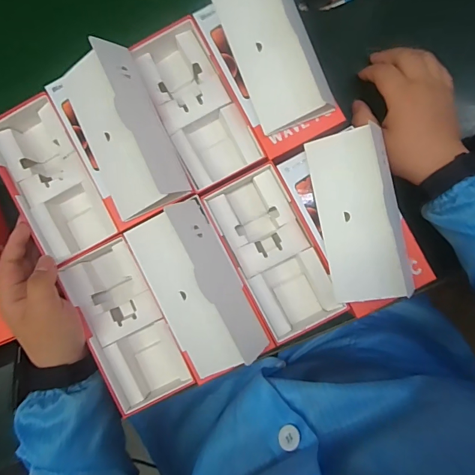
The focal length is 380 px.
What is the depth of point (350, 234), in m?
0.355
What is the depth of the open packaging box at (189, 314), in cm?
39.8
